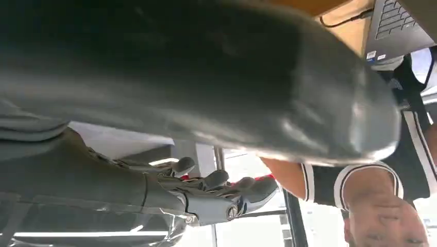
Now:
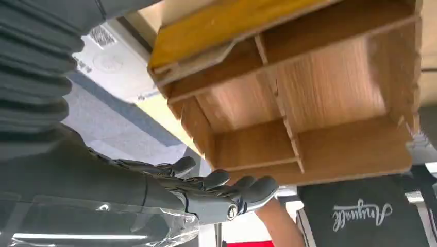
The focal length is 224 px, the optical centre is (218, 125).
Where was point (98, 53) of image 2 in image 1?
out of view
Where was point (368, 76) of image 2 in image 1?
out of view
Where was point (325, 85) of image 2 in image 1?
out of view
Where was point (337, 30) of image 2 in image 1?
out of view
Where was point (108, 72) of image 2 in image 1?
out of view
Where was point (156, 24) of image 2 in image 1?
out of view
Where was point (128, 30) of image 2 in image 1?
out of view
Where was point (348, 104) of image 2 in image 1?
out of view
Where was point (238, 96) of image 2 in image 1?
out of view
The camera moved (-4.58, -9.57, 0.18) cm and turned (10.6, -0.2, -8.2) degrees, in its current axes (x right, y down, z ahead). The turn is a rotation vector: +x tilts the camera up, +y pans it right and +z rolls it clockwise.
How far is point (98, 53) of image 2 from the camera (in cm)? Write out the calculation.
Match in image 1: out of view, so can't triangulate
Depth ≈ 22.7 cm
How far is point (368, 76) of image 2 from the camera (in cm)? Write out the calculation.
Match in image 1: out of view, so can't triangulate
Depth ≈ 20.5 cm
